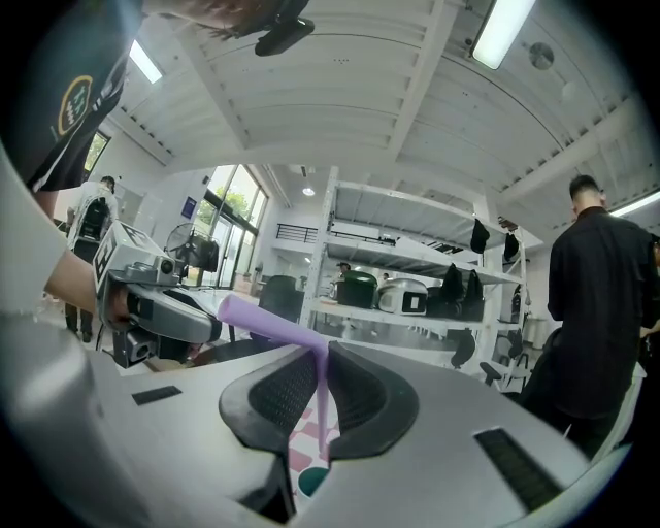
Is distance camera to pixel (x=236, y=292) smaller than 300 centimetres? no
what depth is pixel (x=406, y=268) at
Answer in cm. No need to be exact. 146 centimetres
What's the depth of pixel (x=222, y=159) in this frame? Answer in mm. 1789 millimetres
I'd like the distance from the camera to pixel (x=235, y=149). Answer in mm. 1731 millimetres
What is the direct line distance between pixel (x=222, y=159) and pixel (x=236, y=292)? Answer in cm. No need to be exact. 432 centimetres
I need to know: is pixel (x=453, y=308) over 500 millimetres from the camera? yes
